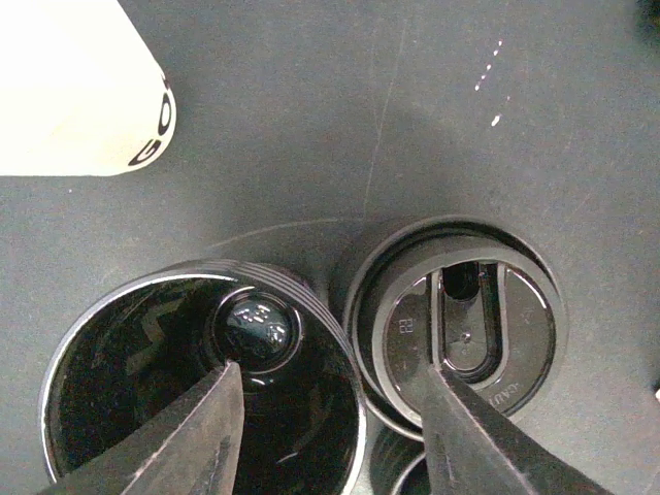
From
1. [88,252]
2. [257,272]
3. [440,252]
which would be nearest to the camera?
[257,272]

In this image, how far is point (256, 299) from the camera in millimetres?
198

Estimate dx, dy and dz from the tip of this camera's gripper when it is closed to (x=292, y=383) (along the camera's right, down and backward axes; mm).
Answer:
(-19, 29, -93)

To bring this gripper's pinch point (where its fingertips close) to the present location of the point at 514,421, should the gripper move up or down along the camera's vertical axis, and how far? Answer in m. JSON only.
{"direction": "down", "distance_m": 0.029}

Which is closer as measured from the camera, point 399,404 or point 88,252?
point 399,404

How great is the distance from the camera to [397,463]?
0.645 feet

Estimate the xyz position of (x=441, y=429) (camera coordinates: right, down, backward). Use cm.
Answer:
(2.3, 3.7, -8.3)

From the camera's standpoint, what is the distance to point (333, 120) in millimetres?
214

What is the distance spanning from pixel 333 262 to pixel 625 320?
17.5 cm

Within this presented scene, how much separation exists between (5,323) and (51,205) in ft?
0.22

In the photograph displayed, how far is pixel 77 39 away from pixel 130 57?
0.130 ft

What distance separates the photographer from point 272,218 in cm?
21.6

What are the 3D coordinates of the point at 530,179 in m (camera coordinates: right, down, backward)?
(0.111, -0.039, -0.223)

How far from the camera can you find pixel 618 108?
0.22 metres

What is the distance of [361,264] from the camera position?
0.15 m

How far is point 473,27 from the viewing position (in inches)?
8.46

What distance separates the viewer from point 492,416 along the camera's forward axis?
0.07 m

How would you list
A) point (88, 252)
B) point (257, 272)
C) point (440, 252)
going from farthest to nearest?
point (88, 252)
point (440, 252)
point (257, 272)

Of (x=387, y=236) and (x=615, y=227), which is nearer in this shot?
(x=387, y=236)

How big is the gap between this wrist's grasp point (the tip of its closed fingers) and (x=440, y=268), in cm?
5.9

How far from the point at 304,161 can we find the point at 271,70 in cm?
5.0

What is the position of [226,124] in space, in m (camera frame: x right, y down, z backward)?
(-0.055, -0.066, -0.211)

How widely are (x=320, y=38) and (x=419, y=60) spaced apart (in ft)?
0.18

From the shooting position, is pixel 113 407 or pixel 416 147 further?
pixel 416 147

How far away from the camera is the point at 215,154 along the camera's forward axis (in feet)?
0.69

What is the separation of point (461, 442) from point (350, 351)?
0.145ft

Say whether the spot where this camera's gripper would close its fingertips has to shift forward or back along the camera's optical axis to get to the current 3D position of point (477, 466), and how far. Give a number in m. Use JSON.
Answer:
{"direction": "back", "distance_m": 0.032}
